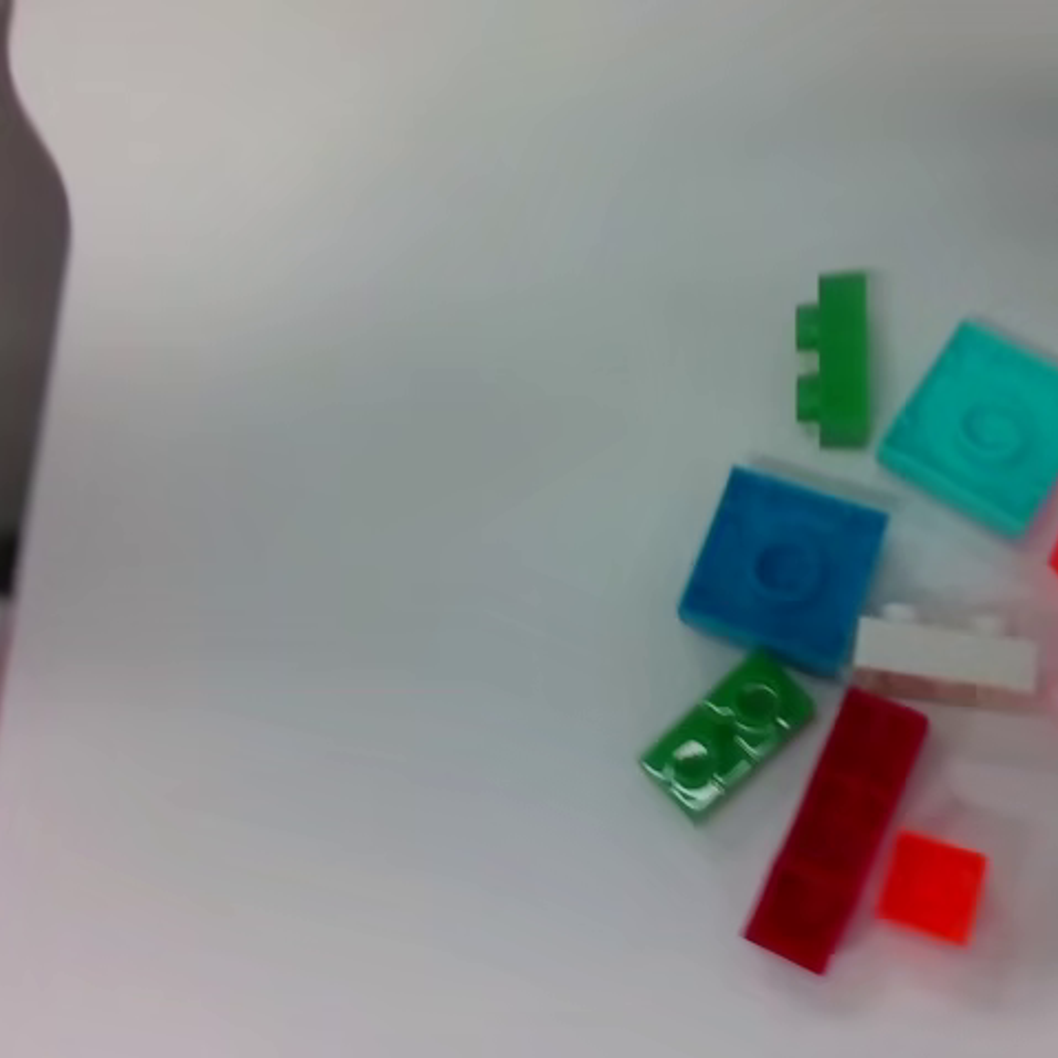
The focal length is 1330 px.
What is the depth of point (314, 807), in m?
0.254
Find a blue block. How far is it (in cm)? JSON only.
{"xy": [783, 566], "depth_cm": 24.7}
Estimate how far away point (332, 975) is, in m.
0.242
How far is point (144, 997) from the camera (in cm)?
24.5
